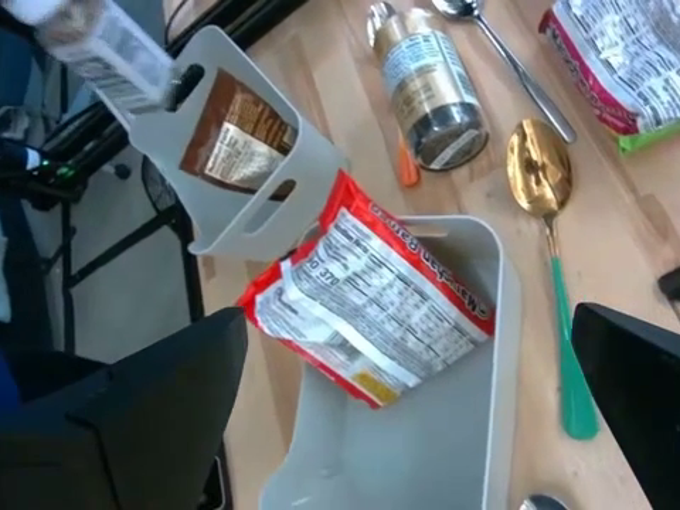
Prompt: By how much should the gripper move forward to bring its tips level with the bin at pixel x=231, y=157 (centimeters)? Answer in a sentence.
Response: The remaining forward travel before the fingers are even with the bin at pixel x=231, y=157 is 24.7 cm.

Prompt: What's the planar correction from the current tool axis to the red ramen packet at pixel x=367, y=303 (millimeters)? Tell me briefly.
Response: The gripper should go 16 mm left and 69 mm down.

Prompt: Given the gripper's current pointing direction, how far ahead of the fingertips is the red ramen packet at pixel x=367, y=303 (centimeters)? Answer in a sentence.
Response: In the pointing direction, the distance still to close between the jaws and the red ramen packet at pixel x=367, y=303 is 15.1 cm.

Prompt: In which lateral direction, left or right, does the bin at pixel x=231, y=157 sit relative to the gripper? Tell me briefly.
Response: The bin at pixel x=231, y=157 lies to the gripper's left.

